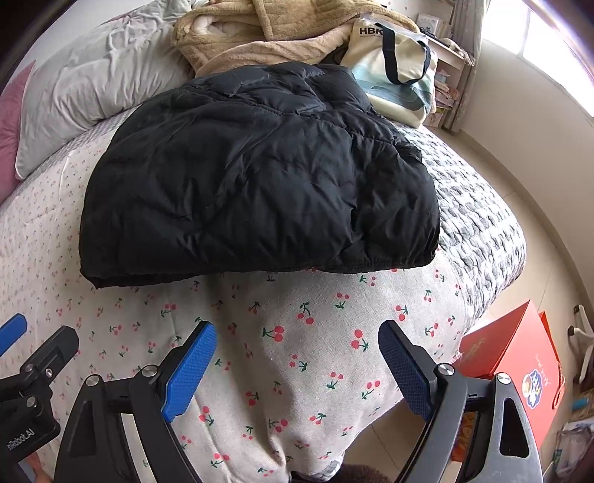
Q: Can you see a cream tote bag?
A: yes
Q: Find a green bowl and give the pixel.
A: I can't find the green bowl in this picture.
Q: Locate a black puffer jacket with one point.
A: (259, 174)
